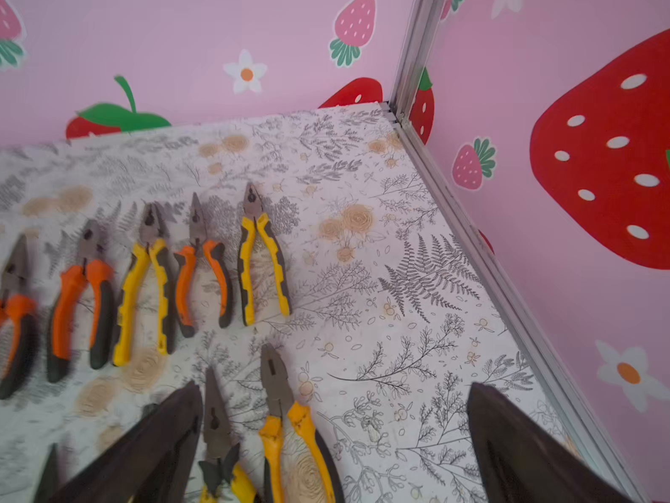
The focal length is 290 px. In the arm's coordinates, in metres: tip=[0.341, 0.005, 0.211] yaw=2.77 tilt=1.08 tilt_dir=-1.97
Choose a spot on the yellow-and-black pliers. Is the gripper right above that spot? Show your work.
Yellow-and-black pliers: pixel (151, 249)
Where the gripper would land: (316, 439)
Gap right in the picture ≈ -0.202 m
Gap up in the picture ≈ 0.175 m
Picture right, in the arm's axes = (cos(yaw), sin(yaw)) = (cos(2.77), sin(2.77)) = (-0.932, 0.363)
Picture up, in the arm's axes = (-sin(yaw), cos(yaw)) = (-0.363, -0.932)
Move = gap right * picture right + gap up * picture up = -0.202 * (-0.932, 0.363) + 0.175 * (-0.363, -0.932) = (0.125, -0.236) m
Goal = tip + move = (0.341, 0.005) + (0.125, -0.236) = (0.466, -0.231) m
Distance to move = sqrt(0.125^2 + (-0.236)^2) = 0.267 m
Lined up (within 0.02 m)? 0.267 >= 0.02, so no
